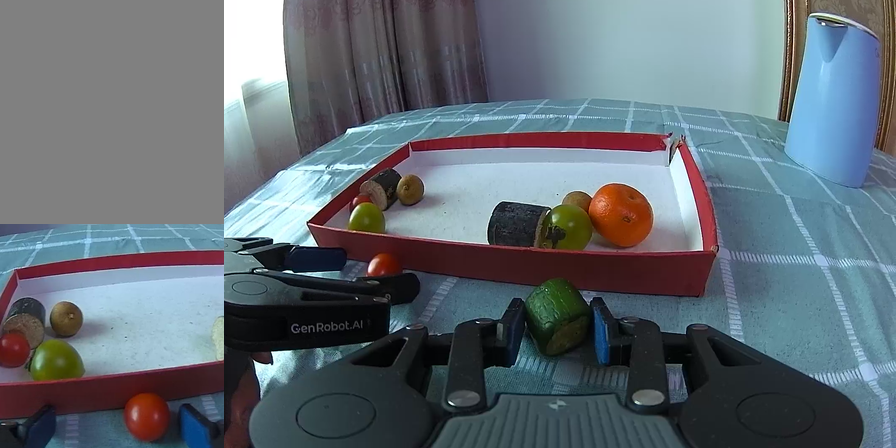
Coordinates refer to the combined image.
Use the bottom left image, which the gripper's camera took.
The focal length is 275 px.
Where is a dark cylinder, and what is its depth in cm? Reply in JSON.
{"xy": [26, 319], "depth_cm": 20.7}
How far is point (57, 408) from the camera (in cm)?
16.3
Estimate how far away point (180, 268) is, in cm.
31.7
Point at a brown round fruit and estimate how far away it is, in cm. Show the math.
Position in the image: (66, 318)
Edges: (49, 319), (83, 319)
Apparent size = 83 - 49 = 34 px
Physical size: about 2.8 cm
Depth = focal length * physical size / apparent size = 275 * 2.8 / 34 = 22.6 cm
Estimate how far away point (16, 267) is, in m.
0.391
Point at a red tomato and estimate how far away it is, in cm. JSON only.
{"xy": [147, 417], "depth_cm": 14.2}
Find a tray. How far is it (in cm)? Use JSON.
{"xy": [89, 391], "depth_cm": 15.6}
